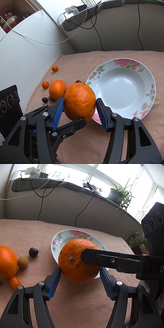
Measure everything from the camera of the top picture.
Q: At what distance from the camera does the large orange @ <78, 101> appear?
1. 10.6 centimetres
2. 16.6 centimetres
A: 1.
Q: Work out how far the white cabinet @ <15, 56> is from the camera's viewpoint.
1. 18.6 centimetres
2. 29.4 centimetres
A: 2.
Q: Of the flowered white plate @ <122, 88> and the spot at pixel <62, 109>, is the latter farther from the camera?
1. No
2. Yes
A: 1.
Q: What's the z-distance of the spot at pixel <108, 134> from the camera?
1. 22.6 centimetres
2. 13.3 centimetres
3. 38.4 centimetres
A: 2.
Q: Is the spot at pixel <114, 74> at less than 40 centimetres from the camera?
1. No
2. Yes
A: 2.
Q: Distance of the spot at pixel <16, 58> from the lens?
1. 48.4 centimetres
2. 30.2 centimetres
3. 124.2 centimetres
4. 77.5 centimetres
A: 2.
